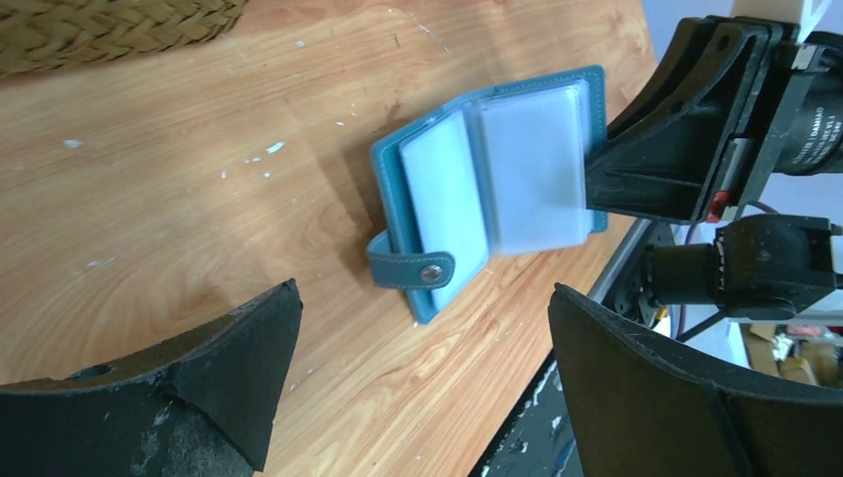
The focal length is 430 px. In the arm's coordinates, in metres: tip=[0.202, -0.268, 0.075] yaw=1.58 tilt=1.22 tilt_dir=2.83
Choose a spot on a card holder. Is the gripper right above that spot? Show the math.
Card holder: pixel (481, 166)
Going straight down, the gripper lands at: (326, 301)
Error right in the picture: about 0.079 m
Error up in the picture: about 0.081 m
Picture right, in the arm's axes = (cos(yaw), sin(yaw)) = (cos(1.58), sin(1.58)) = (-0.009, 1.000)
Picture up, in the arm's axes = (-sin(yaw), cos(yaw)) = (-1.000, -0.009)
Move = error right * picture right + error up * picture up = 0.079 * (-0.009, 1.000) + 0.081 * (-1.000, -0.009) = (-0.082, 0.078) m
Target = tip + move = (0.202, -0.268) + (-0.082, 0.078) = (0.120, -0.190) m
Length of the move = sqrt((-0.082)^2 + 0.078^2) = 0.113 m
Lined up (within 0.02 m)? 0.113 >= 0.02, so no
